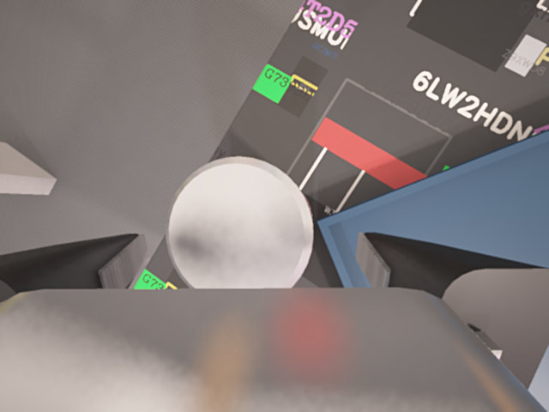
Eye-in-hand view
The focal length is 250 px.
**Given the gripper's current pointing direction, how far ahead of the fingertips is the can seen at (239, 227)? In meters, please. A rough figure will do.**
Approx. 0.01 meters.

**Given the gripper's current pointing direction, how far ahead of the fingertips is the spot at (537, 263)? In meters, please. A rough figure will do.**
Approx. 0.07 meters.

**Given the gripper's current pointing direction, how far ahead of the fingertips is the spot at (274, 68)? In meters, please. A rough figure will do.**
Approx. 0.16 meters.

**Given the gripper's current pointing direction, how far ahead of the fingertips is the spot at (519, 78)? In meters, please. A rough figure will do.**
Approx. 0.12 meters.

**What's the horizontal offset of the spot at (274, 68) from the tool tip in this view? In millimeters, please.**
Roughly 10 millimeters right.

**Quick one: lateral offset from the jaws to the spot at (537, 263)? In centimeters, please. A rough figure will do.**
Maybe 21 centimeters right.

